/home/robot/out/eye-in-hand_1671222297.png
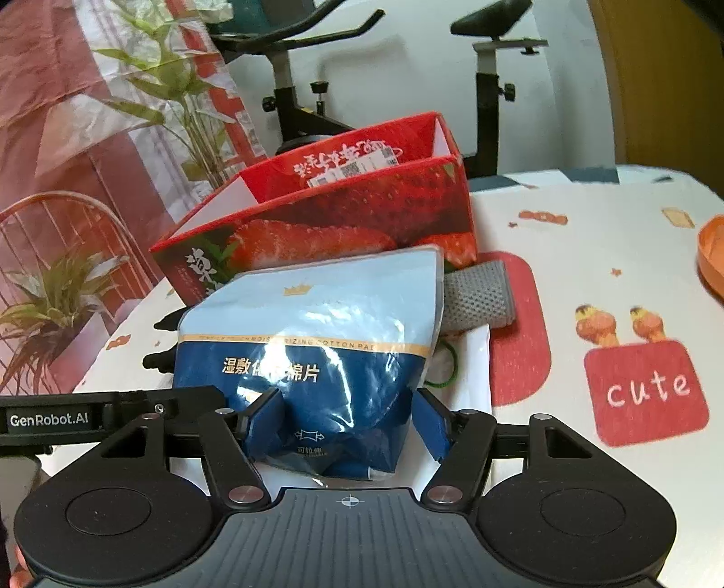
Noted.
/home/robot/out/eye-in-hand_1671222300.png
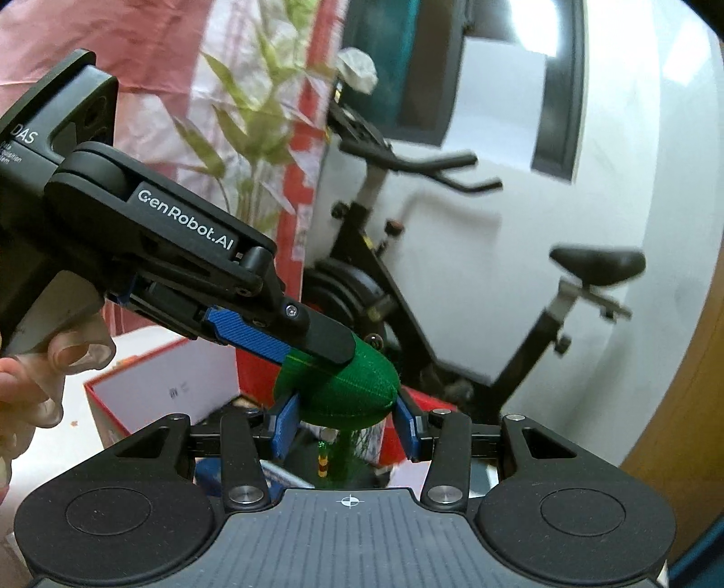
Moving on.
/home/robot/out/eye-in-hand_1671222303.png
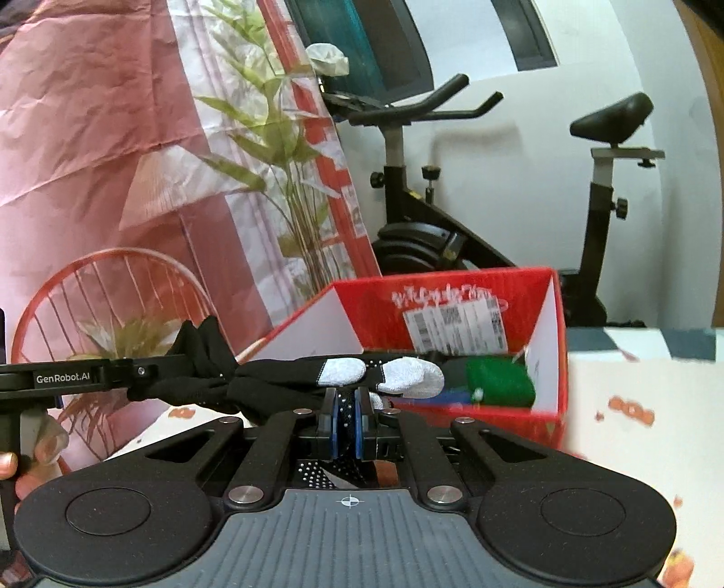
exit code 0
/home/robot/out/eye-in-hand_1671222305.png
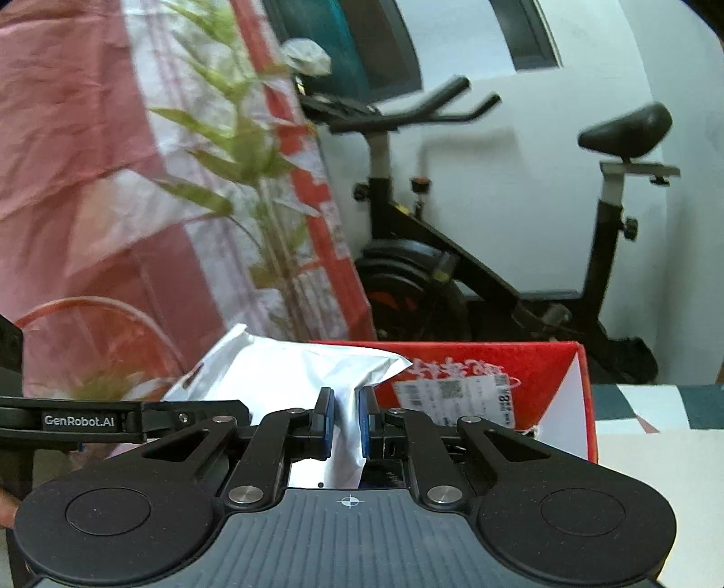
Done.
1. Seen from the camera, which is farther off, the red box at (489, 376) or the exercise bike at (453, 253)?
The exercise bike
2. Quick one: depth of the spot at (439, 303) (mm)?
875 millimetres
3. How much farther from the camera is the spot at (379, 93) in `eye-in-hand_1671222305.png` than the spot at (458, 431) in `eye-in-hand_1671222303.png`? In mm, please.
977 millimetres
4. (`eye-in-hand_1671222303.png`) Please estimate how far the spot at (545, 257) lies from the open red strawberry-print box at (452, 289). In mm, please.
814 millimetres
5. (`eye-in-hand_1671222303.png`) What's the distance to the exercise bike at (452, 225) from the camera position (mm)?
885 millimetres
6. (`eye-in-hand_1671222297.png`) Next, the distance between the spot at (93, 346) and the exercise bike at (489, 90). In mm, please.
1029 millimetres
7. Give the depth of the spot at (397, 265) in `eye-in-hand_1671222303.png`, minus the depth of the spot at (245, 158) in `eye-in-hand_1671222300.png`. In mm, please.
417 millimetres
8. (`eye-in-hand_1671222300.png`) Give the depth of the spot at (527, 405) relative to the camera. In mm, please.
1017 millimetres
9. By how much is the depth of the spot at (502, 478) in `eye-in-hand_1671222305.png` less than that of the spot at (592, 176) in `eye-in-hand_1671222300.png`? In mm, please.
678 millimetres
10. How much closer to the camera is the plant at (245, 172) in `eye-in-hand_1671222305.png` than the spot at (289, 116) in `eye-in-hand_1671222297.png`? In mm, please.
279 millimetres
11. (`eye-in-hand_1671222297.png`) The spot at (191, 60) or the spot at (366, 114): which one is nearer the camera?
The spot at (191, 60)
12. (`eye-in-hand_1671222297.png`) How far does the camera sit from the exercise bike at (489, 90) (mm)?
660 millimetres
